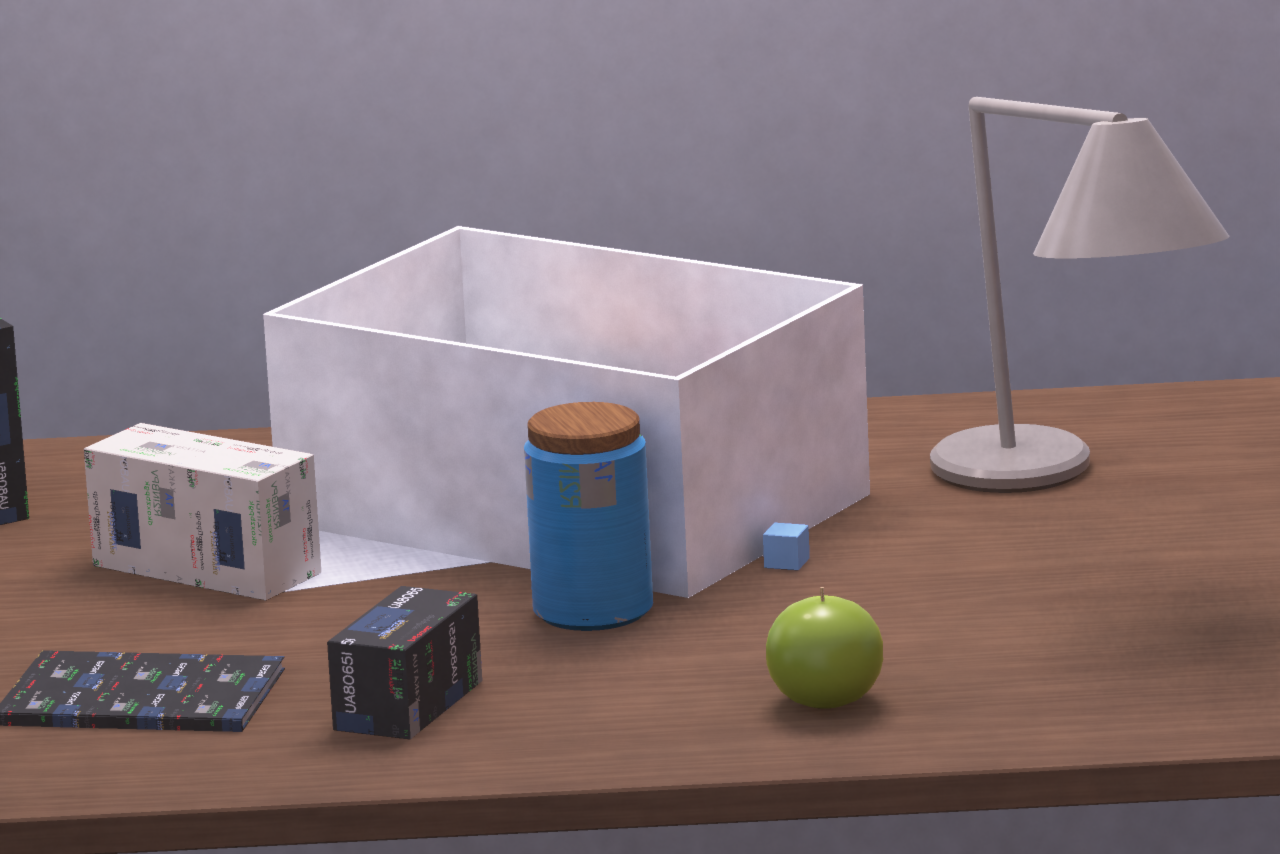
please estimate depth for the jar located at (588, 516)
Report lengths in centimeters.
=> The camera is 420 cm from the jar located at (588, 516).
distance the box located at (203, 511) and the jar located at (588, 516)
Report lengths in centimeters.
=> They're about 32 cm apart.
how far away is the block located at (786, 546) from the spot at pixel (415, 204)
Report lengths in centimeters.
=> It comes to 72 cm.
How far is the spot at pixel (798, 442) from me, looking through this camera? Report lengths in centimeters.
=> The camera is 439 cm from the spot at pixel (798, 442).
Can you tell me which is farther away, the spot at pixel (203, 422) or the spot at pixel (875, 586)?
=> The spot at pixel (203, 422) is the more distant one.
From the camera, how far is the box located at (203, 511)? Report lengths in centimeters.
=> I'd estimate 434 cm.
Do you think the spot at pixel (415, 204) or the spot at pixel (583, 462) is closer to the camera?
=> It looks like the spot at pixel (583, 462) is nearer.
